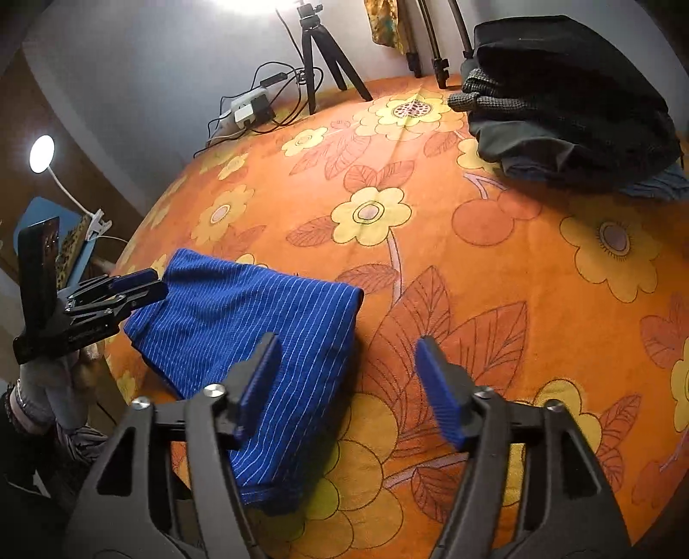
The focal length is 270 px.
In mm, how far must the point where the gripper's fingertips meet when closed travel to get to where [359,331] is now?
29

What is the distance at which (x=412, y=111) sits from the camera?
29.3cm

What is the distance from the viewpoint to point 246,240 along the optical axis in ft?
0.822

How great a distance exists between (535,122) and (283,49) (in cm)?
51.3

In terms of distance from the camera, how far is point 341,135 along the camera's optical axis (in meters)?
0.308

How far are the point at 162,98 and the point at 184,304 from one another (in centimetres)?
87.8

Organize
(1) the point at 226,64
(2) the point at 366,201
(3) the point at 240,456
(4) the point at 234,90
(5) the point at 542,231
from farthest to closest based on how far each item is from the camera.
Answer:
(4) the point at 234,90, (1) the point at 226,64, (2) the point at 366,201, (5) the point at 542,231, (3) the point at 240,456

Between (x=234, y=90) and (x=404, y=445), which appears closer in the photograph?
(x=404, y=445)

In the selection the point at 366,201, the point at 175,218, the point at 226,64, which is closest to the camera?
the point at 366,201

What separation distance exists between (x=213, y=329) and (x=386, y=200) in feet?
0.553

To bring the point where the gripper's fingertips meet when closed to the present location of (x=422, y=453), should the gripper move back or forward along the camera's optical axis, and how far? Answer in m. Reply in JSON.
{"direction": "back", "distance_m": 0.023}

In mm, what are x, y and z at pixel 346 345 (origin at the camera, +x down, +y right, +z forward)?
(39, 0, 137)

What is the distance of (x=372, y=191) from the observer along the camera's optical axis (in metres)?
0.224

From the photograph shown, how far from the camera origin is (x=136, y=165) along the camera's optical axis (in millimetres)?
1036

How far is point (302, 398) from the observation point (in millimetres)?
121

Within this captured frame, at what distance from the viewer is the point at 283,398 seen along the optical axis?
0.396 ft

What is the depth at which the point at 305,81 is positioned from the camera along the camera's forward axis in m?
0.361

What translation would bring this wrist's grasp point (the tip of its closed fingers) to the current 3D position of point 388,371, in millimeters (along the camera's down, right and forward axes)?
(18, 22, 9)

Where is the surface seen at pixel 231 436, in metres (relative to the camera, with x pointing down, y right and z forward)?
(0.047, -0.033, 0.060)

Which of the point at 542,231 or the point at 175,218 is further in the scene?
the point at 175,218

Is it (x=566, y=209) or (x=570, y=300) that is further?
(x=566, y=209)

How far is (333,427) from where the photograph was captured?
0.423 ft

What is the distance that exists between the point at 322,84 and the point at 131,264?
0.535 meters

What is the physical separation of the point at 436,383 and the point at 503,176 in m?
0.188

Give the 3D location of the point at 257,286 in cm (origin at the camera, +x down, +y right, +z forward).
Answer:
(0.9, -5.8, 16.7)

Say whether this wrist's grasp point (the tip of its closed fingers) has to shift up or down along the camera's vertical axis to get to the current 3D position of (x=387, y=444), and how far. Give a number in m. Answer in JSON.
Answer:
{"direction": "down", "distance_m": 0.053}

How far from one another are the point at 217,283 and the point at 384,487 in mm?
182
